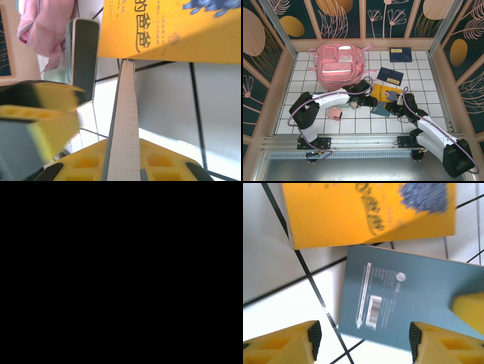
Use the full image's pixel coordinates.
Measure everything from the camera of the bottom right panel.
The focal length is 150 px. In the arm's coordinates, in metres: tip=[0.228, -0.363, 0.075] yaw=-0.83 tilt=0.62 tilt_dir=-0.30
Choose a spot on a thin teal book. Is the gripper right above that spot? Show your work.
Thin teal book: pixel (405, 296)
Spot straight below the gripper: (329, 299)
Gap right in the image ≈ 0.050 m
Gap up in the image ≈ 0.010 m
Image right, in the arm's axes = (cos(yaw), sin(yaw)) = (cos(-0.83), sin(-0.83)) = (0.675, -0.738)
Image up, in the arm's axes = (-sin(yaw), cos(yaw)) = (0.738, 0.675)
Move = gap right * image right + gap up * image up = 0.050 * (0.675, -0.738) + 0.010 * (0.738, 0.675) = (0.041, -0.030) m
Target = tip + move = (0.228, -0.363) + (0.041, -0.030) = (0.269, -0.393) m
Length of the move = sqrt(0.041^2 + (-0.030)^2) = 0.051 m
Lined up (within 0.02 m)? 0.051 >= 0.02, so no
